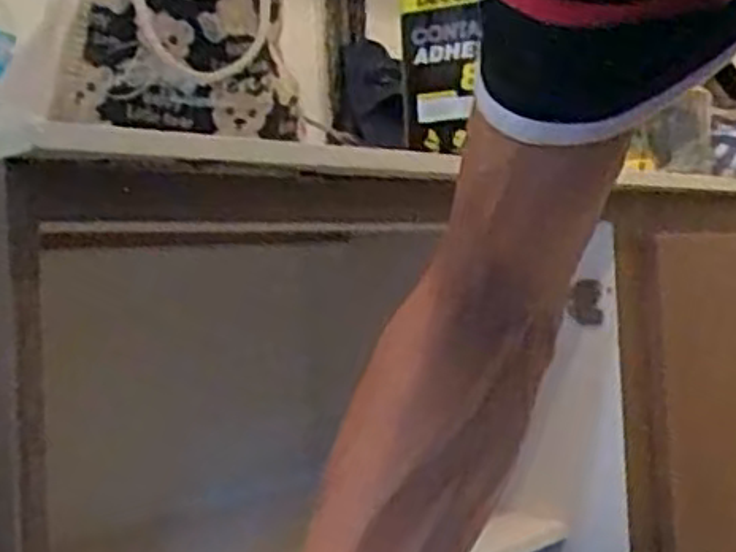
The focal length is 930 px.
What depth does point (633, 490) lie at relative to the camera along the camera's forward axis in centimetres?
105.1

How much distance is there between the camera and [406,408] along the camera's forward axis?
0.40m

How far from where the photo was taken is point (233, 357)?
123.6 centimetres

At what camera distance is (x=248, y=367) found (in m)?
1.26

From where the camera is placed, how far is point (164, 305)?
1.08m

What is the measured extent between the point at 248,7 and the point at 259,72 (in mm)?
52

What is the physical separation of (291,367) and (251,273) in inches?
6.84

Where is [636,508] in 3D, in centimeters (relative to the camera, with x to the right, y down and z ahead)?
(30.6, 26.4, 104.7)

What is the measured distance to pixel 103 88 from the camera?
2.502 ft

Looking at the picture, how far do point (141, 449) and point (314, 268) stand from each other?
477 mm

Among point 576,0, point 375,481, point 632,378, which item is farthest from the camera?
point 632,378

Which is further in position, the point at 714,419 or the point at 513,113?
the point at 714,419

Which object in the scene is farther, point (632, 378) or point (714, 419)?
point (714, 419)

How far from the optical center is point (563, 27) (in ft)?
1.14

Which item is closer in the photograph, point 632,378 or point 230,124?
point 230,124

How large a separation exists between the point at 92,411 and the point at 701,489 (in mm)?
735

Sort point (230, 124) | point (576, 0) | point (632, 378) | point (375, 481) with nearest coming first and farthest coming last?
point (576, 0) < point (375, 481) < point (230, 124) < point (632, 378)

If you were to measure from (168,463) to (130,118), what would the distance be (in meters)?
0.50

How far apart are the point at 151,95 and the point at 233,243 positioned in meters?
0.49

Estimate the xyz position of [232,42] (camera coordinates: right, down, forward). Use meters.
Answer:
(-0.106, -0.183, 0.726)

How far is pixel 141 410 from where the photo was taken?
104.5cm

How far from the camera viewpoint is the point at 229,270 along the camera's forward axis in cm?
122.6

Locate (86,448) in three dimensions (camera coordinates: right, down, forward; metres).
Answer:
(-0.281, 0.172, 0.947)
